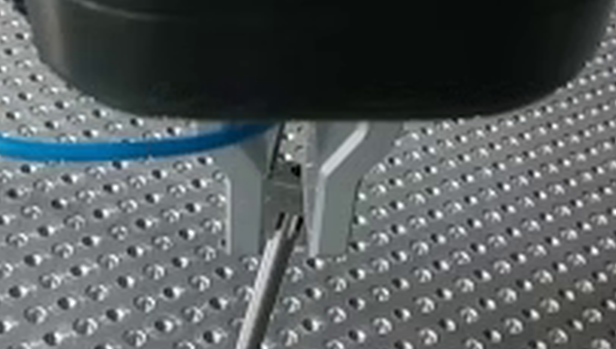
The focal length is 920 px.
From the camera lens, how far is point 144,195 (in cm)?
43.0

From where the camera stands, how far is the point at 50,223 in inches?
15.68

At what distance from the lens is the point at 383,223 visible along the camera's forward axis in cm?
45.8

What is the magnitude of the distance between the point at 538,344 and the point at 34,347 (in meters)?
0.219

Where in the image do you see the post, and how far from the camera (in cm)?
(253, 344), 29.4 cm

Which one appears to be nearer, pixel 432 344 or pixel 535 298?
pixel 432 344

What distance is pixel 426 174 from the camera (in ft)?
1.653

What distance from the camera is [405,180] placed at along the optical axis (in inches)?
19.50

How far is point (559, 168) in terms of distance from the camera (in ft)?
1.784

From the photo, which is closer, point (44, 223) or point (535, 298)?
point (44, 223)

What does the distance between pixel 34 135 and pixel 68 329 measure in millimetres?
129

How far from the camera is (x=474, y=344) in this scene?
40.9 cm

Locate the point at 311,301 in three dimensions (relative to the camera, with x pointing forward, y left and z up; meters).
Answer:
(0.399, -0.001, -0.055)

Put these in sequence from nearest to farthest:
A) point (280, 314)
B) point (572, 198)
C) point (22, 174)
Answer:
point (280, 314)
point (22, 174)
point (572, 198)

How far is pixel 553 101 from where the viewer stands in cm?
60.9

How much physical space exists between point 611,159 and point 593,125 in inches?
1.41

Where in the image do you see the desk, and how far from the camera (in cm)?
(550, 323), 43.1 cm

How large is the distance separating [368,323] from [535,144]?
0.682ft

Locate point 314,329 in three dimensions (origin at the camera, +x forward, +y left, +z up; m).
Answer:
(0.393, -0.002, -0.066)
